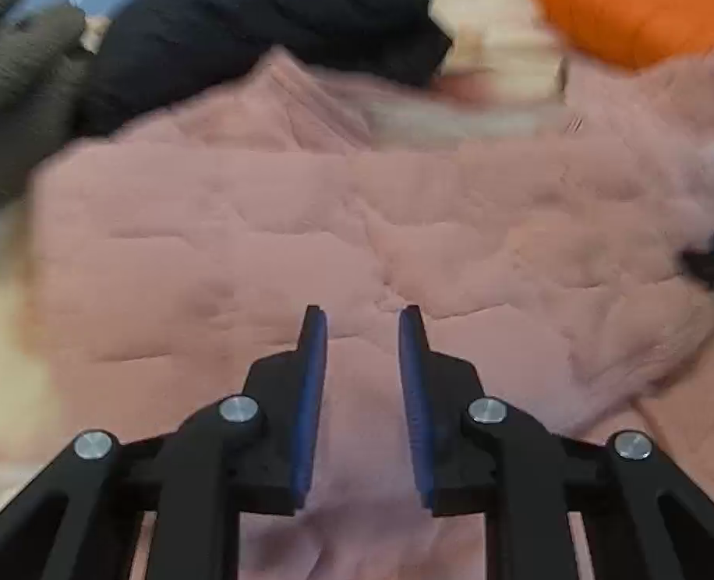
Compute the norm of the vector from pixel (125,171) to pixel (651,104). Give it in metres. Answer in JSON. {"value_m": 0.347}
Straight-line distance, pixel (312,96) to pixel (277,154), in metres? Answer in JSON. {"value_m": 0.040}
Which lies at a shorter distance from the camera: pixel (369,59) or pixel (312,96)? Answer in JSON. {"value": "pixel (312,96)"}
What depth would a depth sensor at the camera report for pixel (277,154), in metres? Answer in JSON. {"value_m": 0.219}
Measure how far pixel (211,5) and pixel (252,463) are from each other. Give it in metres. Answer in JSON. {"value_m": 0.256}
